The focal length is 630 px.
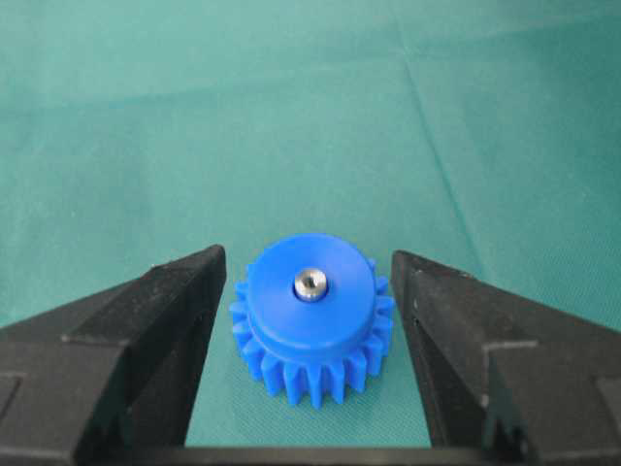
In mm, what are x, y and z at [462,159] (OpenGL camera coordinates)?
(79, 42, -322)

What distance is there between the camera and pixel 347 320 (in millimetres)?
228

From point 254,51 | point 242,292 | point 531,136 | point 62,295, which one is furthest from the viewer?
point 254,51

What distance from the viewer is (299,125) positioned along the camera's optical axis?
33.9cm

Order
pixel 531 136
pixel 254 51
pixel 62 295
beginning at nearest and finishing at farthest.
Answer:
pixel 62 295 < pixel 531 136 < pixel 254 51

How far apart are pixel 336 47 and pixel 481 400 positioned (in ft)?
0.986

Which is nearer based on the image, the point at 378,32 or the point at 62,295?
the point at 62,295

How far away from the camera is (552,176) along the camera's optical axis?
313 millimetres

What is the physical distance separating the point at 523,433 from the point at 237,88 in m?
0.297

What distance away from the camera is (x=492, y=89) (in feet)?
1.137

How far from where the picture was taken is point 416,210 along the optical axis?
306 mm

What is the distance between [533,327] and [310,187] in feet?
0.724

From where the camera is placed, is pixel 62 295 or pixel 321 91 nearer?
pixel 62 295

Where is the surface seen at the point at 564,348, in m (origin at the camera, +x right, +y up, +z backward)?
(0.039, -0.016, -0.095)

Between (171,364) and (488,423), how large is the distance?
6.2 cm

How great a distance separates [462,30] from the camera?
1.223ft

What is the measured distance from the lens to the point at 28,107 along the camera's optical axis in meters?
0.354

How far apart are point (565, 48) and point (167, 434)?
0.332 metres

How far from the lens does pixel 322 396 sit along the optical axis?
0.258 m

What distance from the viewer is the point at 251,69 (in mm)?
363

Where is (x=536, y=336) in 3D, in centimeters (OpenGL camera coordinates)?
(3.6, -1.5, -9.9)

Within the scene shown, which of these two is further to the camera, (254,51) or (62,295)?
(254,51)
